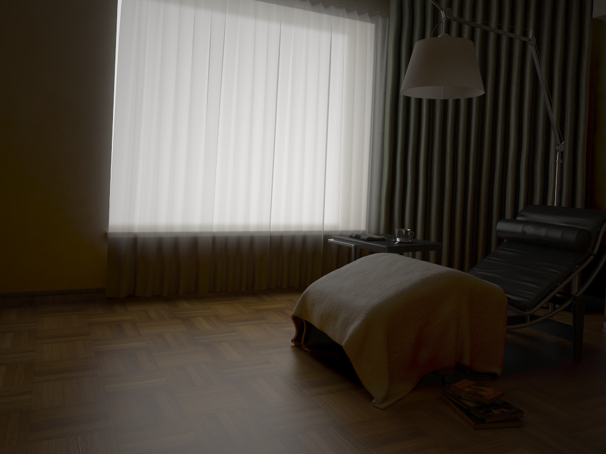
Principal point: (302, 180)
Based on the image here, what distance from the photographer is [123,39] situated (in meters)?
3.49

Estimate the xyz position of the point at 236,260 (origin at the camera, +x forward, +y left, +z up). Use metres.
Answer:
(3.90, 0.50, -0.60)

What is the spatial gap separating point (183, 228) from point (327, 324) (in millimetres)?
1587

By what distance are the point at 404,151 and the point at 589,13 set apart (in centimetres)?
169

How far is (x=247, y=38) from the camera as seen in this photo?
153 inches

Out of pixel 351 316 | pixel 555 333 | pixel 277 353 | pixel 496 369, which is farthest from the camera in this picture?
pixel 555 333

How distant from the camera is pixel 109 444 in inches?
68.7

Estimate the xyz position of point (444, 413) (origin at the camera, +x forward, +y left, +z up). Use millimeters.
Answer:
(2085, -563, -932)

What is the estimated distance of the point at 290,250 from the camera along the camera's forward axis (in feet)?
13.4

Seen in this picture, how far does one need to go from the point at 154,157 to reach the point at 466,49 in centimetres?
212

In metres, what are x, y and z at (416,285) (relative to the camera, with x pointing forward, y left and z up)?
(2.34, -0.51, -0.47)

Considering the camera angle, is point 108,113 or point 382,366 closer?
point 382,366

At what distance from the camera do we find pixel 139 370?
2382 millimetres

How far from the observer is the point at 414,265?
8.43ft

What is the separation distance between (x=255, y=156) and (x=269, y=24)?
1.00 meters

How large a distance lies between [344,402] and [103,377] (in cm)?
106

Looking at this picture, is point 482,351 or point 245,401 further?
point 482,351

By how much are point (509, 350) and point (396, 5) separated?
2770 mm

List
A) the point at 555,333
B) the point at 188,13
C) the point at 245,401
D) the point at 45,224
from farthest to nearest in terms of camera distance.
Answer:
the point at 188,13, the point at 45,224, the point at 555,333, the point at 245,401

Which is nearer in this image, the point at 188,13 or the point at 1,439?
the point at 1,439

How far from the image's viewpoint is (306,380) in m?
2.35

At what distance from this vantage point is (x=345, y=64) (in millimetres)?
4269

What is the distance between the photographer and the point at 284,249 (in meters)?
4.05
